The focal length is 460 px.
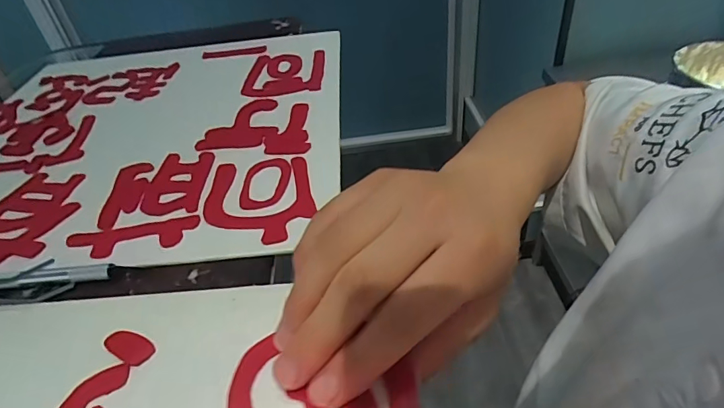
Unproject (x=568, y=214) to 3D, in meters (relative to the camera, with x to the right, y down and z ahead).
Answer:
(0.153, 0.008, 0.336)

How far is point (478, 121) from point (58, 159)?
2.407m

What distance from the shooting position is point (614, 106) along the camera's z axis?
0.326m

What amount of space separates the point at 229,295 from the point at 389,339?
0.087 m

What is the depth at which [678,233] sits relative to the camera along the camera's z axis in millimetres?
226

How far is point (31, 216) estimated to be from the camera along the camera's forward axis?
10.67 inches

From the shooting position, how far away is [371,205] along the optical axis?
0.190 m

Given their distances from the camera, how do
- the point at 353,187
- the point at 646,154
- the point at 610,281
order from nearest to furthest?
the point at 353,187
the point at 610,281
the point at 646,154

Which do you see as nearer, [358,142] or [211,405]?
[211,405]

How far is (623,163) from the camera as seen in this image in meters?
0.295

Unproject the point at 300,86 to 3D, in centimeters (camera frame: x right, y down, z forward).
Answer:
(-4.9, -9.4, 36.4)

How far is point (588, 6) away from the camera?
1328mm

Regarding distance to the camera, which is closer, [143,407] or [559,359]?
[143,407]

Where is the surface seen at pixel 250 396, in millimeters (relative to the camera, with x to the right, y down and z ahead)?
(-42, 73, 173)

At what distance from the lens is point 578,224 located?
33.1 centimetres

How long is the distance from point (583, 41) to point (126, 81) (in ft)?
4.517

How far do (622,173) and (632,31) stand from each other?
1.483 m

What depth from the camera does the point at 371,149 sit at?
2347mm

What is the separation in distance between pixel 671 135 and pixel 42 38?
6.556 ft

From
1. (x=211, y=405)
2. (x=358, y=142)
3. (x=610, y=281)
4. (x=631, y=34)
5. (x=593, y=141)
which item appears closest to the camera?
(x=211, y=405)

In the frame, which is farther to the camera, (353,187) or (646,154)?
(646,154)

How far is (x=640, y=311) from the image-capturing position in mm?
223

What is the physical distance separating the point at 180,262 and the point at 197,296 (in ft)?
0.094
